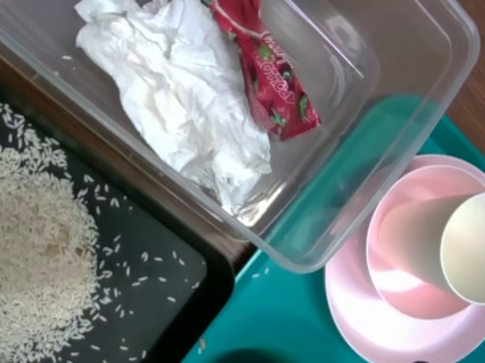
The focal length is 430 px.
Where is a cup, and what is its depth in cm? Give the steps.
Position in the image: (435, 240)
Edge pixels: (452, 197), (465, 299)
Apparent size = √((465 − 452)² + (299 − 197)²) = 103 px
Actual size ≈ 6.9 cm
Depth = focal length × actual size ÷ apparent size = 430 × 6.9 ÷ 103 = 28.8 cm
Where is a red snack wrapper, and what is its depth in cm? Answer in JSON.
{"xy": [281, 105], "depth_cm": 28.8}
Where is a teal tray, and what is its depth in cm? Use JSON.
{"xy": [271, 326], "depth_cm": 36.0}
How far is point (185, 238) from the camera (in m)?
0.338
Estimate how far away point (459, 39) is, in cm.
25.8
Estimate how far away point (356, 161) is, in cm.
30.5
